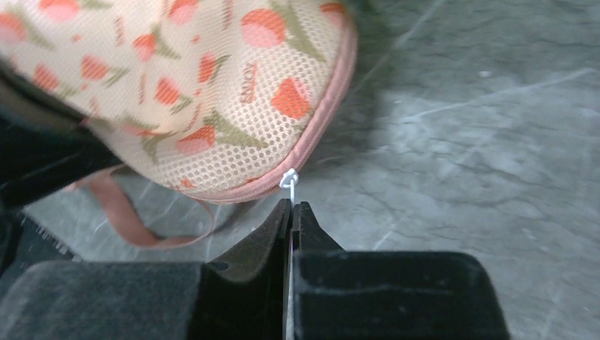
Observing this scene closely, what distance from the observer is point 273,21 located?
16.4 cm

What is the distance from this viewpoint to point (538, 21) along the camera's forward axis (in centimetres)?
16.2

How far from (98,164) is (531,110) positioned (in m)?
0.258

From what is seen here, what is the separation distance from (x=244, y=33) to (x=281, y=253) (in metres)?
0.130

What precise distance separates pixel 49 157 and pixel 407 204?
207 millimetres

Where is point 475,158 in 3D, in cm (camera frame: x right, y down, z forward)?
(9.5, -0.6, 17.1)

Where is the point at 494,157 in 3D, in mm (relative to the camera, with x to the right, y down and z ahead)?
(104, -7, 167)

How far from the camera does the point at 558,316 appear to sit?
15.2 centimetres

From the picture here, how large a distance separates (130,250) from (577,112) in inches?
12.59

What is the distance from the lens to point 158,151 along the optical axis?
169 millimetres

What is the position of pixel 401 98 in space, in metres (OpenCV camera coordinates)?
(0.060, -0.043, 0.188)

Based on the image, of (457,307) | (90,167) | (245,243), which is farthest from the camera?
(90,167)

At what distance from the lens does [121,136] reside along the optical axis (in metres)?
0.195

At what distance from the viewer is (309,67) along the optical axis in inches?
5.89

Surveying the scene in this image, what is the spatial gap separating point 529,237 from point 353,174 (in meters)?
0.098

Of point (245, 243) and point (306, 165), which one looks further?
point (306, 165)

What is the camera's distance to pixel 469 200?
0.171 m

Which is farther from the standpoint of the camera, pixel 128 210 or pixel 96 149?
pixel 128 210

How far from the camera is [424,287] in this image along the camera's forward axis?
0.103 feet

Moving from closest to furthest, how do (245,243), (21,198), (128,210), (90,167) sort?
1. (245,243)
2. (21,198)
3. (90,167)
4. (128,210)

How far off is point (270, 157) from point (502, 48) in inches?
5.45

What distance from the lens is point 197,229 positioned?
24.5 cm

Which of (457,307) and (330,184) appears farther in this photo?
(330,184)
